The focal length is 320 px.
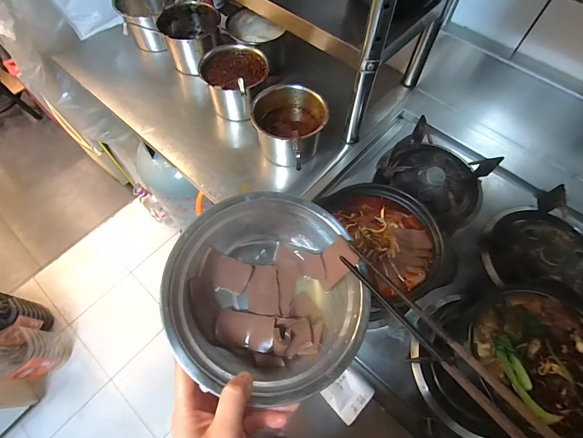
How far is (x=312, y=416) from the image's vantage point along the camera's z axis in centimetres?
48.9

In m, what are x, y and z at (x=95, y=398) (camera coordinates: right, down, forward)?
(-0.710, 0.648, 1.144)

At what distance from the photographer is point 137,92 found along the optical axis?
0.826 meters

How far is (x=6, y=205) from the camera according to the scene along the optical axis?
1713mm

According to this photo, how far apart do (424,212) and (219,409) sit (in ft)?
1.337

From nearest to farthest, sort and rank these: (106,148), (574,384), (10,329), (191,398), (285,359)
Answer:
(191,398)
(285,359)
(574,384)
(10,329)
(106,148)

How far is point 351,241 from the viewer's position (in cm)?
32.6

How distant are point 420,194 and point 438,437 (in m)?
0.414

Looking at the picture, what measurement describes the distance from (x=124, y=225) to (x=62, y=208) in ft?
1.762

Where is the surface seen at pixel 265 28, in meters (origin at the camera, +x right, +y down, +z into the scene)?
(-0.069, -0.507, 0.844)

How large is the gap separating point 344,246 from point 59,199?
1895 mm

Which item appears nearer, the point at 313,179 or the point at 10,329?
the point at 313,179

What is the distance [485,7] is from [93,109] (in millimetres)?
1112

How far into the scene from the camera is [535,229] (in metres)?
0.605

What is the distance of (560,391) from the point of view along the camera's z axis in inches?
14.70

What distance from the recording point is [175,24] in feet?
2.652

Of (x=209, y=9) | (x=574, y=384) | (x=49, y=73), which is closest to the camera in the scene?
(x=574, y=384)

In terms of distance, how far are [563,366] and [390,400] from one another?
0.770ft

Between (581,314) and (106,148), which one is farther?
(106,148)

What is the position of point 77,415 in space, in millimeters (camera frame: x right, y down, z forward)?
(-761, 699, 1126)

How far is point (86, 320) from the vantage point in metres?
1.239

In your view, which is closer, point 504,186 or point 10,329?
point 504,186

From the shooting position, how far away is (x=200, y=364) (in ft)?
0.898
